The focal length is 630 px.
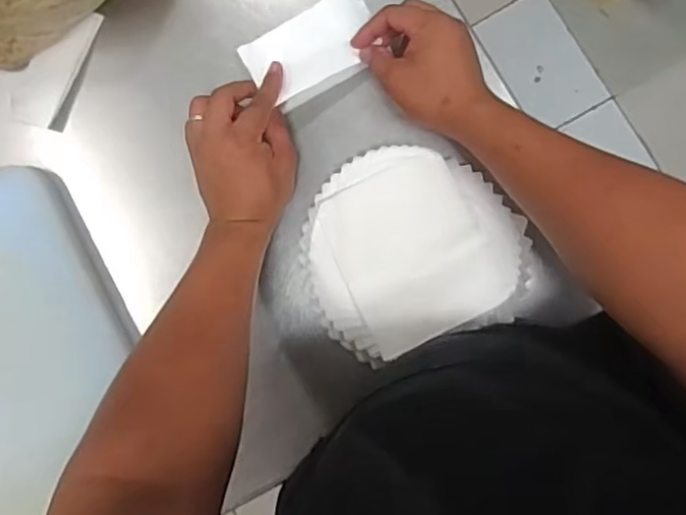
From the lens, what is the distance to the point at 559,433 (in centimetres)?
34.9

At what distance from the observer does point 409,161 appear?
56.6 cm

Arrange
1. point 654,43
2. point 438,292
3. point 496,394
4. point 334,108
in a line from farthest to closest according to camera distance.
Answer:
point 654,43 → point 334,108 → point 438,292 → point 496,394

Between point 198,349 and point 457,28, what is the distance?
1.111 ft

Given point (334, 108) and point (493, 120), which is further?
point (334, 108)

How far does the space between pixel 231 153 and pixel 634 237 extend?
12.49 inches

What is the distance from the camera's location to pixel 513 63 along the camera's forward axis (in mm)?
1389

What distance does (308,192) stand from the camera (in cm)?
62.4

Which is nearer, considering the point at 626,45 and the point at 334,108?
the point at 334,108

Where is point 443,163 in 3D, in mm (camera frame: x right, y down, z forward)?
(91, -87, 567)

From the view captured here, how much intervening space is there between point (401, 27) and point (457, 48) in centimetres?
5.7

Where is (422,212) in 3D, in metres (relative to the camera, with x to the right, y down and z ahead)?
(0.070, -0.042, 0.561)

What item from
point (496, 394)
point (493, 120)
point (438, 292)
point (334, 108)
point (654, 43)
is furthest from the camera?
point (654, 43)

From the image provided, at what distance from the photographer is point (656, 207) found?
392mm

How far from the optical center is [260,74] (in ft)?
1.904

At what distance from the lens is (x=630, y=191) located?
1.346 feet

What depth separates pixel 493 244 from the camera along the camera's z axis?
563 millimetres

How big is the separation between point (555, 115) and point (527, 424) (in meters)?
1.189

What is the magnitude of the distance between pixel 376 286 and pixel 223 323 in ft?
0.504

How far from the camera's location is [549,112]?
1401mm

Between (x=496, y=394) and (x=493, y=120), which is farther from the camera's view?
(x=493, y=120)

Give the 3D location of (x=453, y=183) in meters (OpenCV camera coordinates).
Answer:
(0.099, -0.069, 0.566)

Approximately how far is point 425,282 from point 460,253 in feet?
0.132
